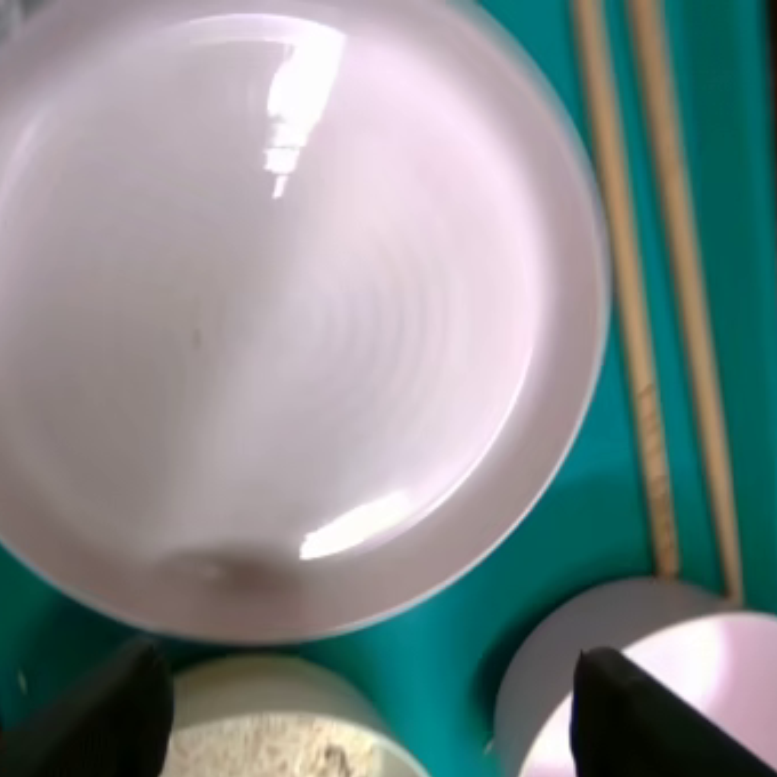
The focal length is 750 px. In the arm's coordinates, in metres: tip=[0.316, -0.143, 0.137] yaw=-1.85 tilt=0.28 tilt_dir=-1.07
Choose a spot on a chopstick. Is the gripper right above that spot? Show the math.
Chopstick: at (604, 103)
Where the gripper would land: (280, 411)
Gap right in the picture ≈ 0.096 m
Gap up in the picture ≈ 0.090 m
Picture right, in the arm's axes = (cos(yaw), sin(yaw)) = (cos(-1.85), sin(-1.85)) = (-0.276, -0.961)
Picture up, in the arm's axes = (-sin(yaw), cos(yaw)) = (0.961, -0.276)
Move = gap right × picture right + gap up × picture up = 0.096 × (-0.276, -0.961) + 0.090 × (0.961, -0.276) = (0.060, -0.117) m
New position = tip + move = (0.316, -0.143) + (0.060, -0.117) = (0.376, -0.260) m
Distance to move = √(0.060² + (-0.117)²) = 0.131 m
Lined up (within 0.02 m)? 0.131 ≥ 0.02, so no
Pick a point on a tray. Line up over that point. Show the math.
Tray: at (426, 661)
Where the gripper would land: (280, 411)
Gap right in the picture ≈ 0.050 m
Gap up in the picture ≈ -0.095 m
Picture right, in the arm's axes = (cos(yaw), sin(yaw)) = (cos(-1.85), sin(-1.85)) = (-0.276, -0.961)
Picture up, in the arm's axes = (-sin(yaw), cos(yaw)) = (0.961, -0.276)
Move = gap right × picture right + gap up × picture up = 0.050 × (-0.276, -0.961) + (-0.095) × (0.961, -0.276) = (-0.105, -0.022) m
New position = tip + move = (0.316, -0.143) + (-0.105, -0.022) = (0.211, -0.165) m
Distance to move = √((-0.105)² + (-0.022)²) = 0.107 m
Lined up already (within 0.02 m)? 0.107 ≥ 0.02, so no
